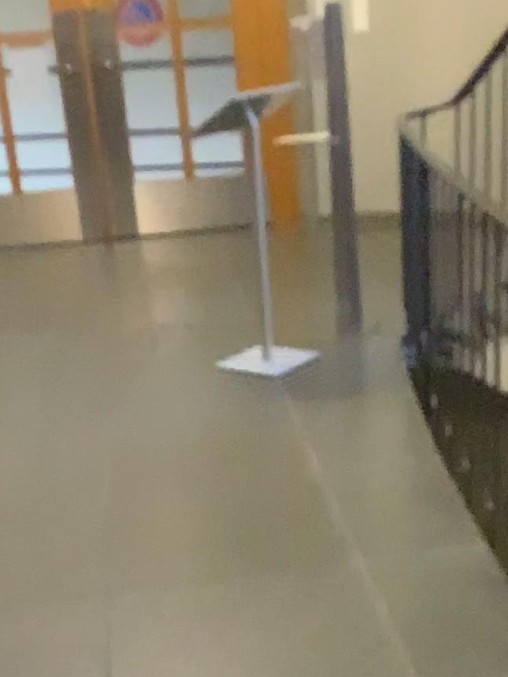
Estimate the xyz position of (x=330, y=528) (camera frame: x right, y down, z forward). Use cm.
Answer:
(22, 54, 349)

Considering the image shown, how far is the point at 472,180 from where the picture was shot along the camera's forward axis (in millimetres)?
4573

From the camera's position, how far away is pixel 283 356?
502 cm

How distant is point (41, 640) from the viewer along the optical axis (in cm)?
299

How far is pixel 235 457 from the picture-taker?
407 cm

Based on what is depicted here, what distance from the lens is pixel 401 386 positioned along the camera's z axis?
466 centimetres

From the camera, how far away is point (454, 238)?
3406mm

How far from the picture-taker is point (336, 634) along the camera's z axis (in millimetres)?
2912

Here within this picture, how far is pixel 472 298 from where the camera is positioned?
132 inches

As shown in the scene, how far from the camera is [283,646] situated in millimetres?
2876
